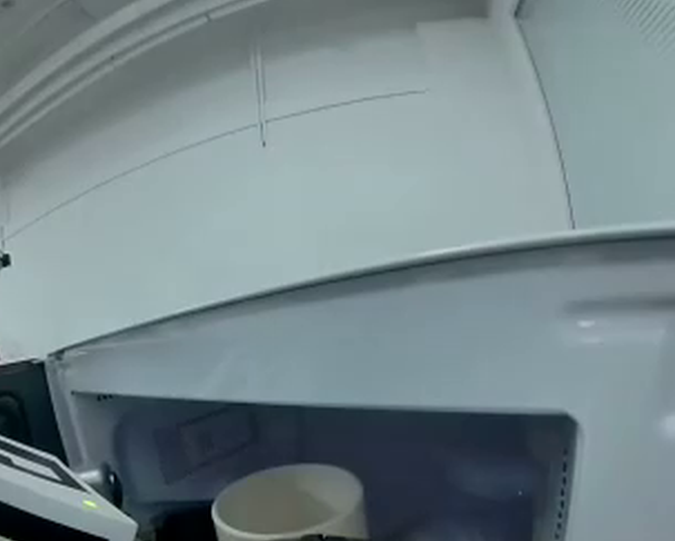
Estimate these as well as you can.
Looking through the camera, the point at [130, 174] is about 219.7 centimetres away.
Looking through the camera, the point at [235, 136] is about 207.0 centimetres away.
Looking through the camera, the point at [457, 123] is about 181.1 centimetres away.
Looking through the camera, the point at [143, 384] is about 12.8 centimetres away.
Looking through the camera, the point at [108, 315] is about 206.9 centimetres away.
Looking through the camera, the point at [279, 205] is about 193.5 centimetres away.
